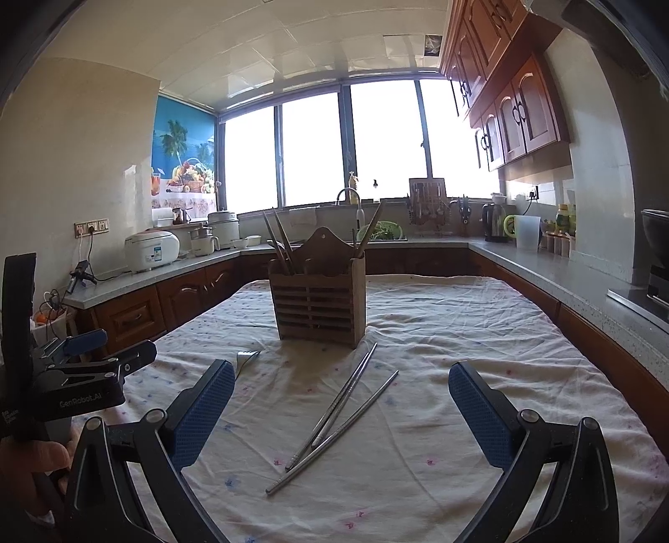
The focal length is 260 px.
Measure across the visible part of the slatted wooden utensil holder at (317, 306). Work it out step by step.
Physical size ≈ 18.8 cm
Edge pixels: (317, 229), (317, 340)
Apparent size = 340 - 229 = 111 px
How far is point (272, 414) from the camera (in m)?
0.250
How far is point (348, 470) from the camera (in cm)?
17.6
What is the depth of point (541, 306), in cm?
50.4
